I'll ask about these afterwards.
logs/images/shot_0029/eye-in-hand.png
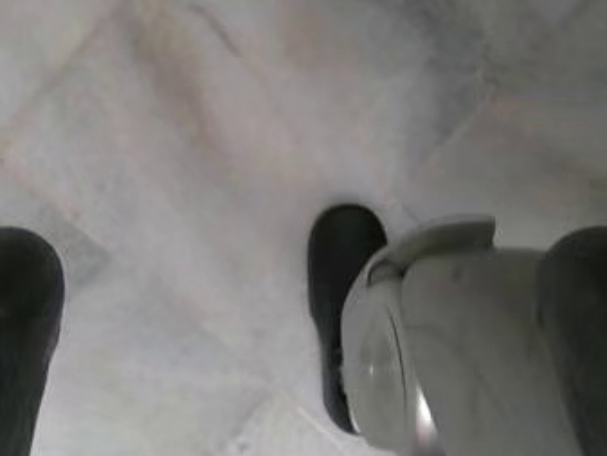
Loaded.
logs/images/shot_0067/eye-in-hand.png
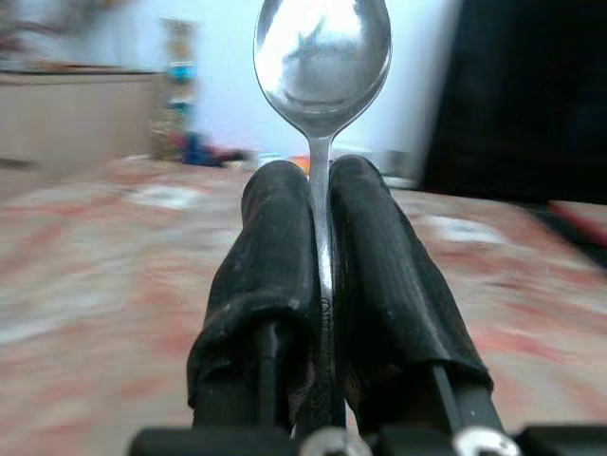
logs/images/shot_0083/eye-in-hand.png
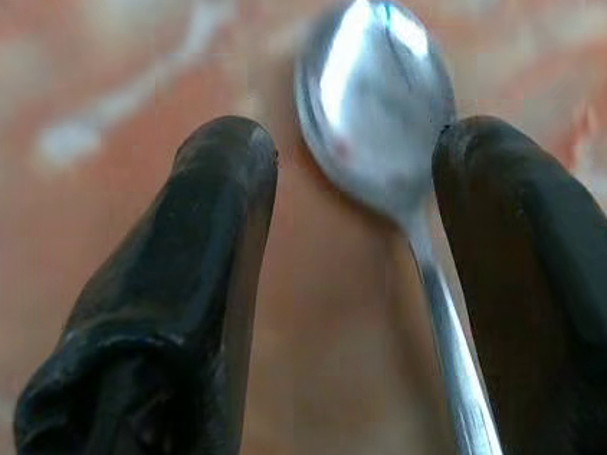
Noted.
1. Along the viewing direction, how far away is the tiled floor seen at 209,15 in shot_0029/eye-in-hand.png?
The tiled floor seen at 209,15 in shot_0029/eye-in-hand.png sits 58.6 cm from the camera.
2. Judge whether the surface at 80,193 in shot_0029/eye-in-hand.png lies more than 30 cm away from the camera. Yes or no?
Yes.
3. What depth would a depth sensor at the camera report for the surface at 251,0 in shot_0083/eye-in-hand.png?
Along the camera's viewing axis, the surface at 251,0 in shot_0083/eye-in-hand.png is 18.7 cm out.
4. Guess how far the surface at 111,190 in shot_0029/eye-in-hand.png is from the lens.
The depth of the surface at 111,190 in shot_0029/eye-in-hand.png is 59.4 cm.
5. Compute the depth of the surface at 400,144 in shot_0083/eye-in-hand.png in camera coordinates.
By my estimate, the surface at 400,144 in shot_0083/eye-in-hand.png is 13.7 cm from the camera.
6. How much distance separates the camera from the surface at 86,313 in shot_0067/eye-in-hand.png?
The distance from the camera to the surface at 86,313 in shot_0067/eye-in-hand.png is 35.1 cm.
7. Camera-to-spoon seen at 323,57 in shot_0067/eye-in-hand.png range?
Along the camera's viewing axis, the spoon seen at 323,57 in shot_0067/eye-in-hand.png is 10.9 cm out.
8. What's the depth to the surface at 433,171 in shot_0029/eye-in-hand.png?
In camera coordinates, the surface at 433,171 in shot_0029/eye-in-hand.png has a depth of 61.2 cm.
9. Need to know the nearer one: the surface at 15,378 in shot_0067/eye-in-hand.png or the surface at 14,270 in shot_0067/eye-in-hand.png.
Comparing the surface at 15,378 in shot_0067/eye-in-hand.png with the surface at 14,270 in shot_0067/eye-in-hand.png, the nearer to the camera is the surface at 15,378 in shot_0067/eye-in-hand.png.
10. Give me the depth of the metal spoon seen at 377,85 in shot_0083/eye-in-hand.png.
The metal spoon seen at 377,85 in shot_0083/eye-in-hand.png lies at roughly 14.5 cm from the camera.
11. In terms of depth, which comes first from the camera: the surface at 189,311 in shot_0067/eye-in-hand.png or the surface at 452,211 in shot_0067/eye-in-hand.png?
For the surface at 189,311 in shot_0067/eye-in-hand.png versus the surface at 452,211 in shot_0067/eye-in-hand.png, closer to the camera is the surface at 189,311 in shot_0067/eye-in-hand.png.
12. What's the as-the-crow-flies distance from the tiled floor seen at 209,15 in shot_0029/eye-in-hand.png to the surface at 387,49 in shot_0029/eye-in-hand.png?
In the real scene, the tiled floor seen at 209,15 in shot_0029/eye-in-hand.png and the surface at 387,49 in shot_0029/eye-in-hand.png are separated by 14.8 cm, point to point.
